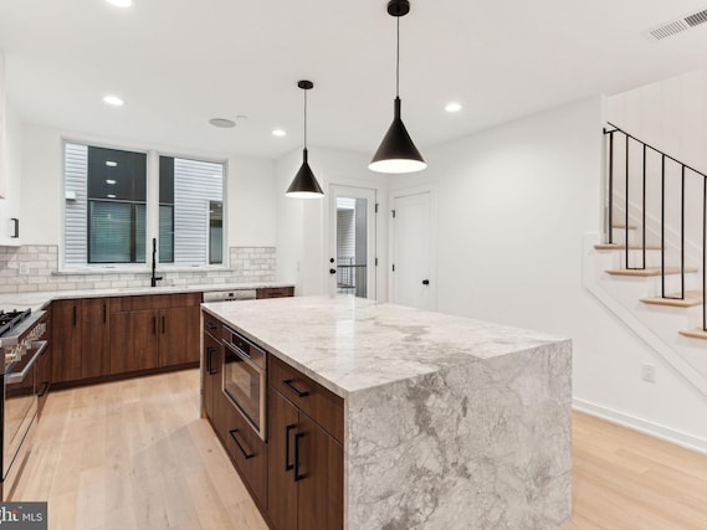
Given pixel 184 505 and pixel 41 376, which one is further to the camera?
pixel 41 376

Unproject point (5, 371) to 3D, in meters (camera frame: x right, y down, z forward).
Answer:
(-1.72, 0.53, 1.99)

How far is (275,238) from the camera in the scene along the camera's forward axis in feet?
18.3

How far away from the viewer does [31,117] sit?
3875 mm

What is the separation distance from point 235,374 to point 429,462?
1303 mm

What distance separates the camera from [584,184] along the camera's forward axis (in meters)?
3.29

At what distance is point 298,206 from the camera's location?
16.0ft

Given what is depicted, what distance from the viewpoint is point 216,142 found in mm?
4665

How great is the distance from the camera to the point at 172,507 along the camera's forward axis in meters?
2.04

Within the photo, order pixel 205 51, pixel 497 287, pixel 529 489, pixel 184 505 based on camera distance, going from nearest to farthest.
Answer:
pixel 529 489
pixel 184 505
pixel 205 51
pixel 497 287

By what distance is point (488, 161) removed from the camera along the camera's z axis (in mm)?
4128

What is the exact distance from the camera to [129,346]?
402 cm

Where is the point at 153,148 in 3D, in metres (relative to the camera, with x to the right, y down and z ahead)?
(-2.38, -1.39, 4.75)

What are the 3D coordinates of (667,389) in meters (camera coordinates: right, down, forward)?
(2.26, 0.89, 2.81)

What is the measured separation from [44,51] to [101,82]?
475 millimetres

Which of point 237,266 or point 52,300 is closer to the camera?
point 52,300

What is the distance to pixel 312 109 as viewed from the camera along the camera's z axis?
11.9 feet

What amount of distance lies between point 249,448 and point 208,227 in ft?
12.4

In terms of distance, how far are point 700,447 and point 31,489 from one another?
161 inches

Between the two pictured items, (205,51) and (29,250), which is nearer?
(205,51)

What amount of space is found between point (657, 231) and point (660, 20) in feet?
6.94

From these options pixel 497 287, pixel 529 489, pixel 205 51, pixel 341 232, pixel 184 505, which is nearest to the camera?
pixel 529 489

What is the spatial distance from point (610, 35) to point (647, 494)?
262 centimetres
